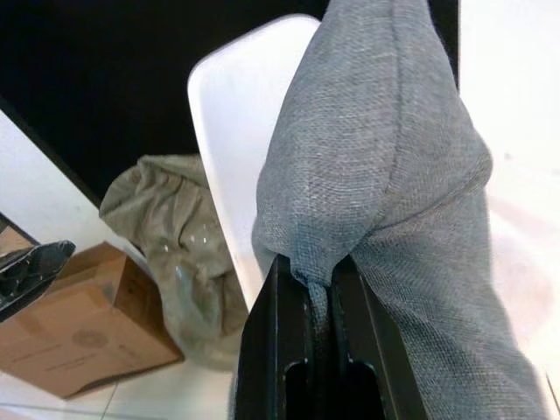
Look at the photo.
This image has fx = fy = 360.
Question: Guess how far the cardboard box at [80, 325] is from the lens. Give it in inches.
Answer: 34.6 inches.

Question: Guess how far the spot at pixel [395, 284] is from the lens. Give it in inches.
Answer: 4.0 inches.

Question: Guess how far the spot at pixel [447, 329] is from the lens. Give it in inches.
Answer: 3.8 inches.

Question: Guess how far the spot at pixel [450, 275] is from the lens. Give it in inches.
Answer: 4.4 inches.

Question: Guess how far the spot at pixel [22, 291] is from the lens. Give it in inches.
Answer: 9.2 inches.

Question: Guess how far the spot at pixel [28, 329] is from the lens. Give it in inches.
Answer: 33.7 inches.

